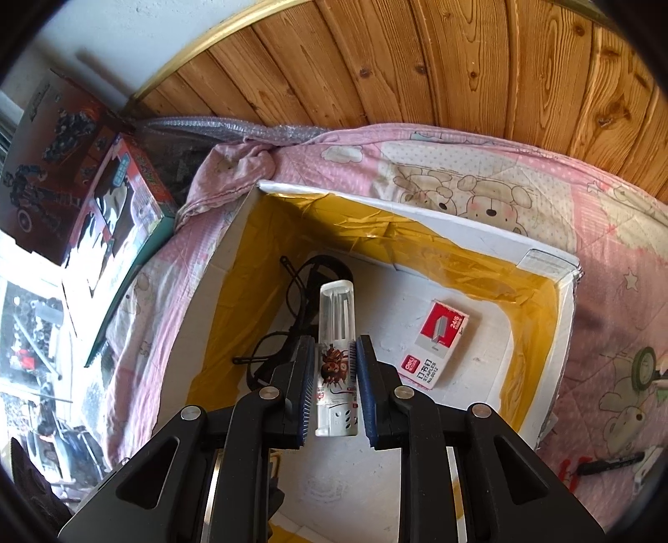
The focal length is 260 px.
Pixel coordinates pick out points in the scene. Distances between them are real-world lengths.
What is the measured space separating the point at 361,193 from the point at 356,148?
79 mm

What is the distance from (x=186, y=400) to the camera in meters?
0.183

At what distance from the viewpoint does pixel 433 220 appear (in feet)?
0.420

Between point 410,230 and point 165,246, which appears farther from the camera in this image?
point 165,246

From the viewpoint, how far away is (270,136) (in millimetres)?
363

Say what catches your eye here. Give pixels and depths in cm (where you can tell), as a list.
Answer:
- glasses [301, 293]
- box [543, 257]: 10.0 cm
- tube [336, 359]: 11.2 cm

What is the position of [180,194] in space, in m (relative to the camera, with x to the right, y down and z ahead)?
(-0.291, -0.160, 0.421)

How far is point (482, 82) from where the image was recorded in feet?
0.576

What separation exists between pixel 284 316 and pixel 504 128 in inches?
13.06

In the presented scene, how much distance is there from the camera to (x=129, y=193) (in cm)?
34.2

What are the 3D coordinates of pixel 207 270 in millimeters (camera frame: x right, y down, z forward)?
(-91, -5, 176)

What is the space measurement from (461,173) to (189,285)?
16.04 inches

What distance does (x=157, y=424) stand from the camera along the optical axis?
0.153m

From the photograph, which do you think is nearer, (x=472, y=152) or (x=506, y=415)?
(x=506, y=415)

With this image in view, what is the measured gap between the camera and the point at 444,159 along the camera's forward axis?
0.259 metres

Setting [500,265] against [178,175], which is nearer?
[500,265]

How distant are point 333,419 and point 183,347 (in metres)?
0.140

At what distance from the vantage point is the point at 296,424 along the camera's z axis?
68 mm
